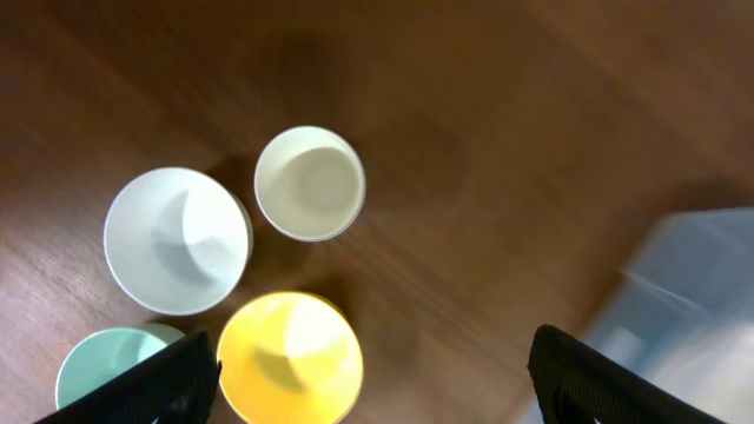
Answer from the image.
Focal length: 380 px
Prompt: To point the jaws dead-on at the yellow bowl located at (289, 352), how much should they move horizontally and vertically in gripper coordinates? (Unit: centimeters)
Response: It's 8.2 cm to the left and 20.1 cm down in the gripper's frame.

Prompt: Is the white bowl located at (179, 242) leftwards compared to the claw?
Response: Yes.

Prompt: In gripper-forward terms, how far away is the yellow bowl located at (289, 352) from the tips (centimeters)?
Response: 19.1 cm or so.

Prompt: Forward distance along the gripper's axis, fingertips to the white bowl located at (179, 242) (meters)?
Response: It's 0.238 m.

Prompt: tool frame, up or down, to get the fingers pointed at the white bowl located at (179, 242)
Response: In the gripper frame, pointing straight at the white bowl located at (179, 242) requires the gripper to move down.

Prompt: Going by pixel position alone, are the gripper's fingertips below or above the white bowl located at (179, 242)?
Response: The gripper's fingertips appear below the white bowl located at (179, 242) in the image.

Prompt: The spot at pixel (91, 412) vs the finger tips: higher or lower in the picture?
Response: In the picture, the spot at pixel (91, 412) appears lower than the finger tips.

